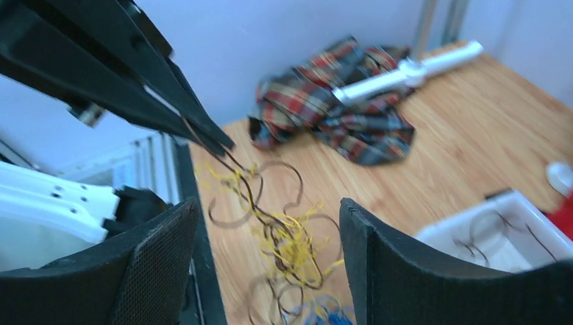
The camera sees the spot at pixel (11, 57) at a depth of 12.8 centimetres.
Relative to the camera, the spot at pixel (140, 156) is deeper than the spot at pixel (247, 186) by 11.3 centimetres.
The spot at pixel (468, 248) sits 45.2 centimetres from the camera.
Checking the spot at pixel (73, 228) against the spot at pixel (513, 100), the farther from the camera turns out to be the spot at pixel (513, 100).
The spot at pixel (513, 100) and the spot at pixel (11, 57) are 75.5 centimetres apart.
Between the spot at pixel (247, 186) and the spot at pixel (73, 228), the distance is 27.4 centimetres.
